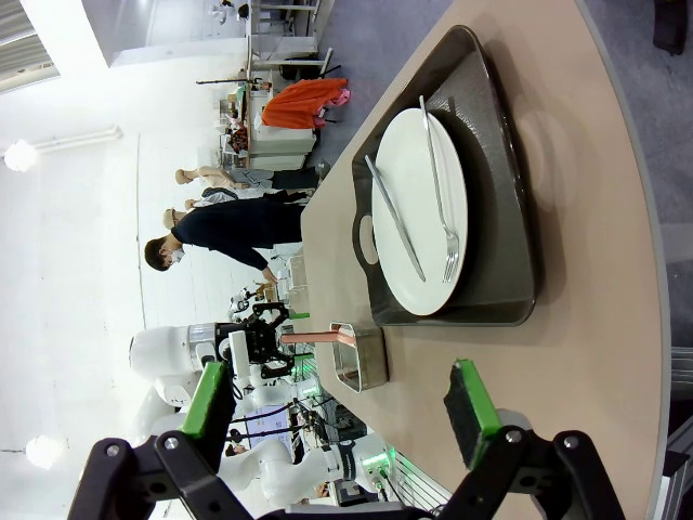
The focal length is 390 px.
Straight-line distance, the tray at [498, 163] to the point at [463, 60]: 0.4 ft.
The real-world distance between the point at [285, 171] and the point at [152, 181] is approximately 5.4 ft.
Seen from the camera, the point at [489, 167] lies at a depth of 1.2 ft.
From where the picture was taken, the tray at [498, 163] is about 1.1 ft away.
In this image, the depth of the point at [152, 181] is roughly 13.6 ft.
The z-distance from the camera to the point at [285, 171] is 13.4 ft.
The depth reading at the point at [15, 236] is 11.5 ft.
